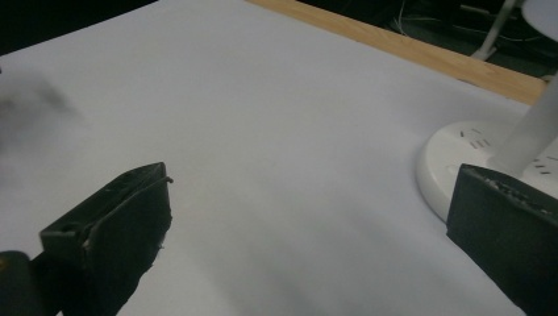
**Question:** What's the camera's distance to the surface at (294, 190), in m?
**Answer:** 0.26 m or so.

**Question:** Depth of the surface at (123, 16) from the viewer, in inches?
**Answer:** 21 in or so.

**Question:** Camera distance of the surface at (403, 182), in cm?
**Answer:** I'd estimate 26 cm.

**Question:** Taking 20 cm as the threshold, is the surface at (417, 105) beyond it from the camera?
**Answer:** Yes

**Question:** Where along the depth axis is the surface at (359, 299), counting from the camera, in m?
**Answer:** 0.20 m.

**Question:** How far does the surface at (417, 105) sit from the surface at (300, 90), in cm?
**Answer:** It's about 14 cm.

